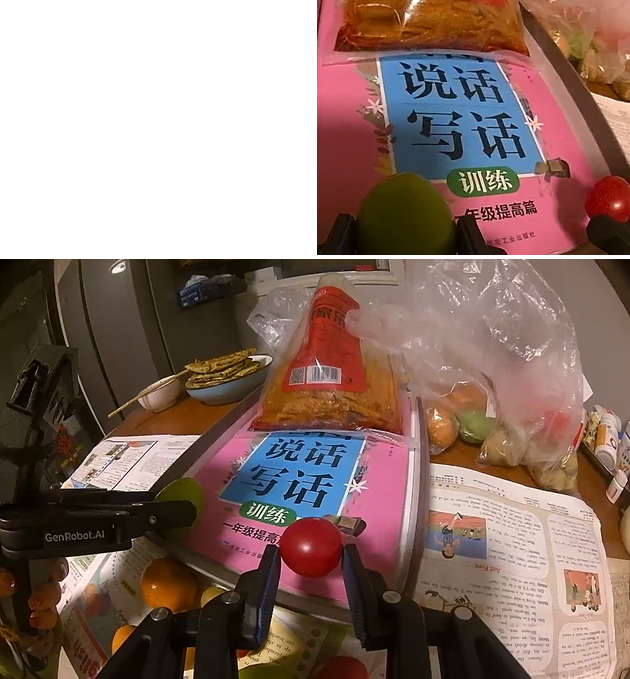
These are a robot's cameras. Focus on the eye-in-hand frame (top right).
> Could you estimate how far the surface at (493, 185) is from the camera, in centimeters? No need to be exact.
18 cm
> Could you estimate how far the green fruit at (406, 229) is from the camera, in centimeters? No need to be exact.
10 cm
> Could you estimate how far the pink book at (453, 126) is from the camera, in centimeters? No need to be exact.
20 cm
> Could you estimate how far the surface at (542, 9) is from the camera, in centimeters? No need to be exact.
30 cm
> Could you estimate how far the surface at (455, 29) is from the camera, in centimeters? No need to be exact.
23 cm
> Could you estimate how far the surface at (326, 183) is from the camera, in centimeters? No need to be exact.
14 cm
